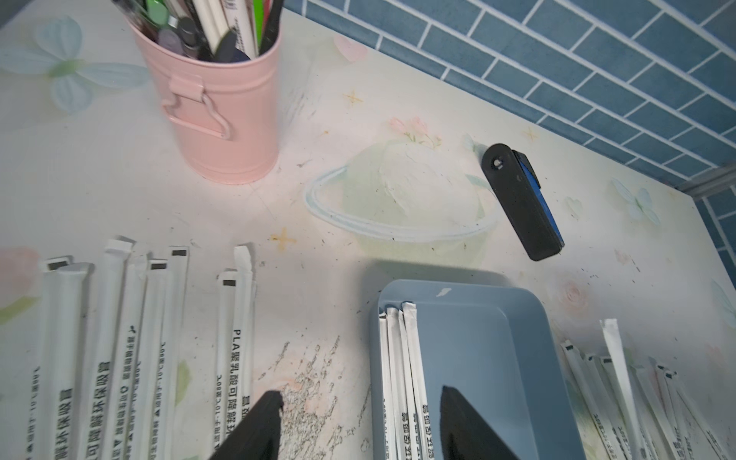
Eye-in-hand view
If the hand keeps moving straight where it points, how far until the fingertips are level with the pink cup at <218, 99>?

Approximately 13 cm.

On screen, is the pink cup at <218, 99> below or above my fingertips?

Above.

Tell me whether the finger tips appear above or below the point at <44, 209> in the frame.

Below.

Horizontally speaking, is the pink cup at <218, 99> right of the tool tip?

No

